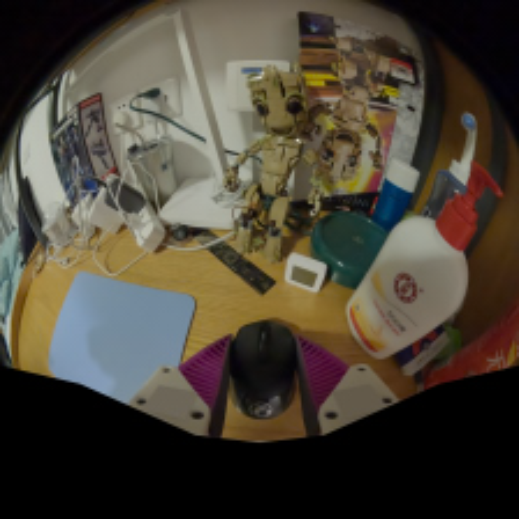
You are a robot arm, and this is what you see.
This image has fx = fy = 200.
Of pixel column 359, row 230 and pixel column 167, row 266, pixel column 359, row 230 is higher.
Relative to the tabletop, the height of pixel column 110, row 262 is 0.0 in.
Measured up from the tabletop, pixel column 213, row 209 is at 0.8 in.
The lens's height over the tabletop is 8.2 in.
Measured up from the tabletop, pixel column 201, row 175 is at 1.1 in.
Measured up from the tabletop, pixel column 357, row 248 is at 1.2 in.
